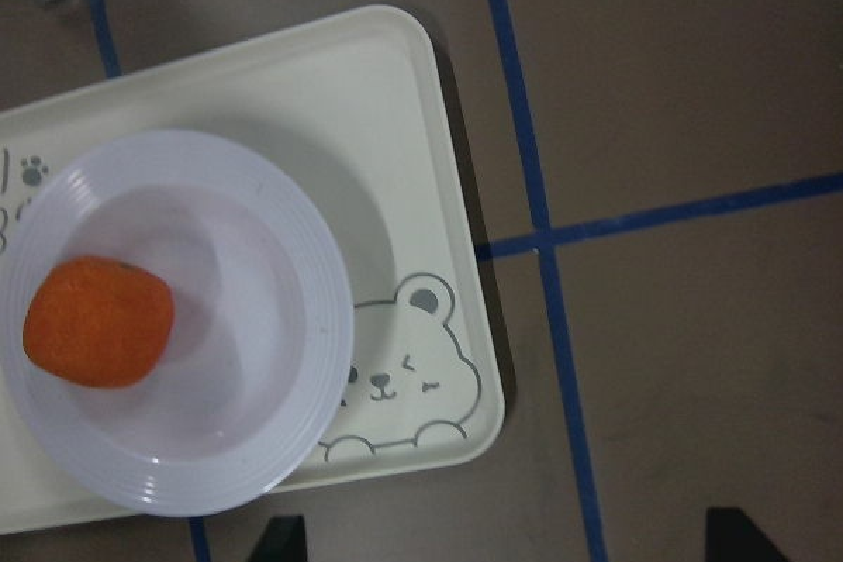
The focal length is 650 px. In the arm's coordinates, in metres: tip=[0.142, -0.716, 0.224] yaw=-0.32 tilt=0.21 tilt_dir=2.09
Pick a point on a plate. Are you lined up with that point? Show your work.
Plate: pixel (239, 399)
Where the gripper would land: (536, 400)
Gap right in the image ≈ -0.182 m
Gap up in the image ≈ 0.001 m
Image right, in the arm's axes = (cos(yaw), sin(yaw)) = (cos(-0.32), sin(-0.32)) = (0.949, -0.315)
Image up, in the arm's axes = (-sin(yaw), cos(yaw)) = (0.315, 0.949)
Move = gap right × image right + gap up × image up = -0.182 × (0.949, -0.315) + 0.001 × (0.315, 0.949) = (-0.172, 0.058) m
Target = tip + move = (0.142, -0.716) + (-0.172, 0.058) = (-0.030, -0.658) m
Distance to move = √((-0.172)² + 0.058²) = 0.182 m
Lined up (within 0.02 m)? 0.182 ≥ 0.02, so no
